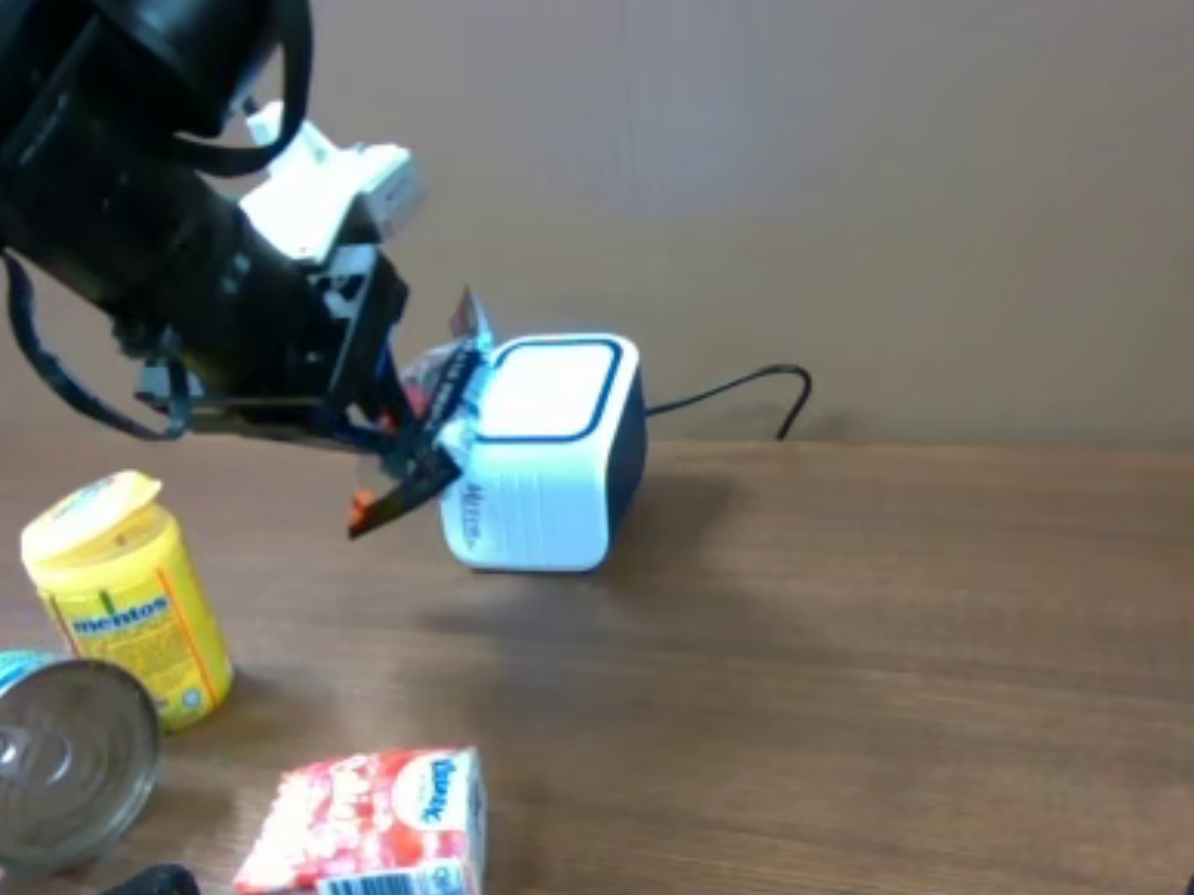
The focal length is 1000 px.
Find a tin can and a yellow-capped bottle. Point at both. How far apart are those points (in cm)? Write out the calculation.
Tin can: pixel (32, 736), depth ≈ 33.7 cm
Yellow-capped bottle: pixel (106, 563), depth ≈ 38.1 cm
Offset in the image plane ≈ 5.8 cm
Depth offset = 38.1 - 33.7 = 4.4 cm
Distance = sqrt(offset in the image plane^2 + depth offset^2) = sqrt(5.8^2 + 4.4^2) = 7.3 cm
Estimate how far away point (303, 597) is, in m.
0.519
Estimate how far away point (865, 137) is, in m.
0.549
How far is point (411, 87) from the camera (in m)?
0.600
